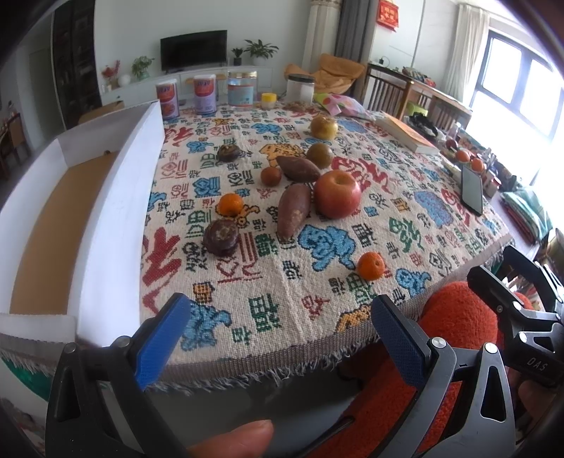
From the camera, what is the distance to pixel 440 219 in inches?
13.13

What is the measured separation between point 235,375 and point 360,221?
259 mm

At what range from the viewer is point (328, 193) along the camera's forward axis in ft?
0.892

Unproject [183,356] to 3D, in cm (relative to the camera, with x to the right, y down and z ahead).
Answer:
(-9.0, 11.6, 16.8)

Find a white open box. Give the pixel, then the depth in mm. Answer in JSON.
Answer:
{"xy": [116, 226], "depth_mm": 173}

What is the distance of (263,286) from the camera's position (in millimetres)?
226

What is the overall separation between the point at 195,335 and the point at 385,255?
249 millimetres

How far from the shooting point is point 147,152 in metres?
0.298

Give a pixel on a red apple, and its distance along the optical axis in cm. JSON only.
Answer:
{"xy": [337, 194], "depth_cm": 26.8}

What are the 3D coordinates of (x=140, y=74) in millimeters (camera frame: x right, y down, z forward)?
(-1798, -2068, 1816)

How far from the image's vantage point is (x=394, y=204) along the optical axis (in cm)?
34.3

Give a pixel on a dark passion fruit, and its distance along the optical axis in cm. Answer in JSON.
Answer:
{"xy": [220, 237], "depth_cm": 23.8}

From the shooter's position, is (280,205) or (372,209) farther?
(372,209)

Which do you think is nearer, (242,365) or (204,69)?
(242,365)

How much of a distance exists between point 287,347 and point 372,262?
5.09 inches

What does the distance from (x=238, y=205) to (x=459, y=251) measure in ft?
1.238

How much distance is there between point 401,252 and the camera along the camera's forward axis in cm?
27.3

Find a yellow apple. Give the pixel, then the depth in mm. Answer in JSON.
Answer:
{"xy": [323, 127], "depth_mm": 442}

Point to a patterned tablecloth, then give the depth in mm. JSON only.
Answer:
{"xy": [317, 303], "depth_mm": 218}

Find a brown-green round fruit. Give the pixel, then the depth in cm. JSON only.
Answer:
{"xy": [319, 155], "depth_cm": 36.1}

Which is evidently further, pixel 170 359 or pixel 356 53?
pixel 356 53

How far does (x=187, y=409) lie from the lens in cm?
50.9

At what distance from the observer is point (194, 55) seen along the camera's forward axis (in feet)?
6.345
